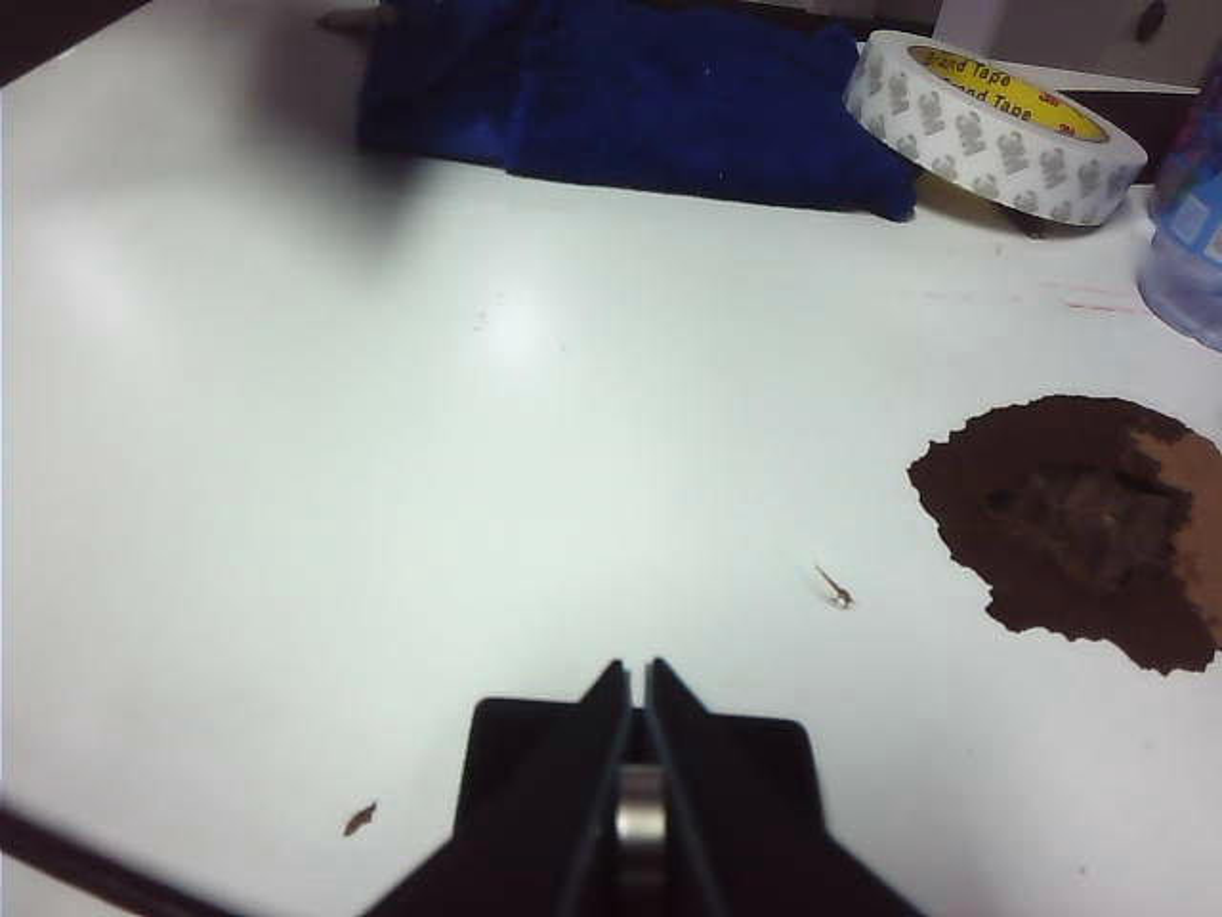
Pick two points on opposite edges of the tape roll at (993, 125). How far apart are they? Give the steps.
Physical size: about 10.9 cm
Edge pixels: (855, 68), (1123, 194)
Size in the image = sqrt((1123 - 855)^2 + (194 - 68)^2) = 296 px
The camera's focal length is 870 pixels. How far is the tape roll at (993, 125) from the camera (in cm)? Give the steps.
Depth = focal length * physical size / size in the image = 870 * 10.9 / 296 = 32.0 cm
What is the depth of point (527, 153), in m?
0.31
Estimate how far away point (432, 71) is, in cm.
34.9
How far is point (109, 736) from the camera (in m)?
0.14
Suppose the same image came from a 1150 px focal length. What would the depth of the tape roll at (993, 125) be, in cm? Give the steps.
Depth = focal length * physical size / size in the image = 1150 * 10.9 / 296 = 42.3 cm
